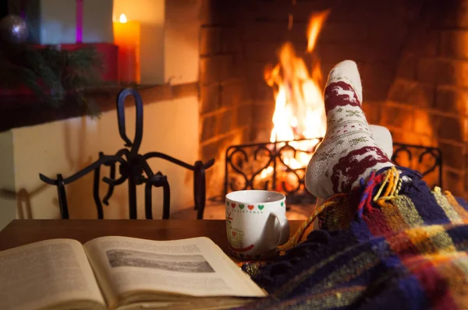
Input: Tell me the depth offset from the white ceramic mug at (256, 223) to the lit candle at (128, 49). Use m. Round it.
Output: 1.1 metres
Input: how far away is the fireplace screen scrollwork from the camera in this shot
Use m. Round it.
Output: 2.6 metres
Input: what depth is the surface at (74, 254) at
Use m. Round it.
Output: 1.2 metres
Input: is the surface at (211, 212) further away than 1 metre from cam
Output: Yes
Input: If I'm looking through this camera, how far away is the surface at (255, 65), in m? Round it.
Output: 2.8 metres
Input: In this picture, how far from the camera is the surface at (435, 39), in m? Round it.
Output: 2.5 metres
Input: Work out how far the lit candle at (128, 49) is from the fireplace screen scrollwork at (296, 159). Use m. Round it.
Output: 0.6 metres
